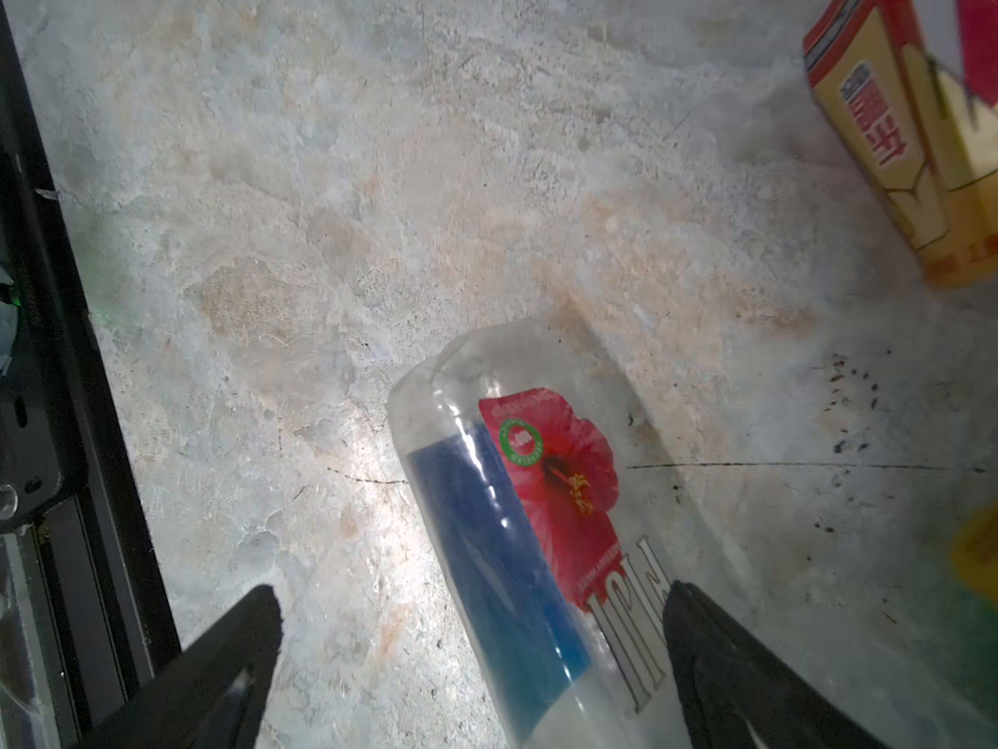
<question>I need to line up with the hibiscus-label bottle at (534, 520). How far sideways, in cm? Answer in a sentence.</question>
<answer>The TCP must translate sideways to align with the hibiscus-label bottle at (534, 520), by 1.7 centimetres right.</answer>
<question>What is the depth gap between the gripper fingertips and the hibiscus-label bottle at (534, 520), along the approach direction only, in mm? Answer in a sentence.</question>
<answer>Along the tool axis, the hibiscus-label bottle at (534, 520) sits beyond the tool tip by 16 millimetres.</answer>
